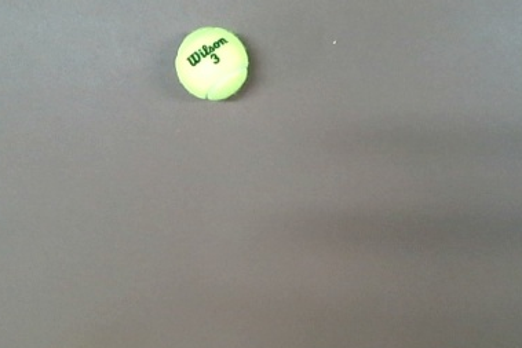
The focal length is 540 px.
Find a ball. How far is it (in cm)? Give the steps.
Position in the image: (211, 57)
Opposite edges: (175, 63), (247, 63)
Apparent size = 247 - 175 = 72 px
Physical size ≈ 6.7 cm
Distance = focal length · physical size / apparent size = 540 · 6.7 / 72 = 50.2 cm
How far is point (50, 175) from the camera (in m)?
0.576
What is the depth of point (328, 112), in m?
0.552
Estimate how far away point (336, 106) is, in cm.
55.1
